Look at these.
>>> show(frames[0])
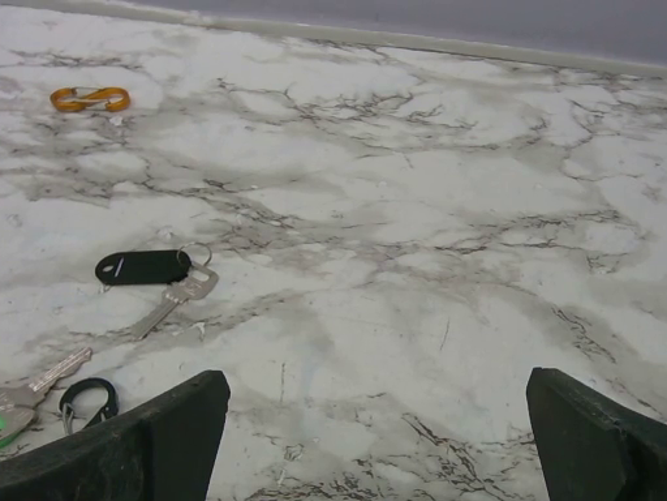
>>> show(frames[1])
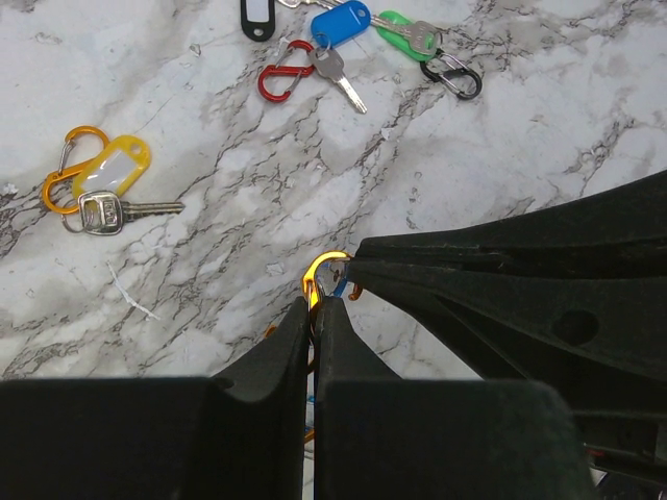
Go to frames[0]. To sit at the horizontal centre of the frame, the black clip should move right.
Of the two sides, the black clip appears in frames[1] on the right.
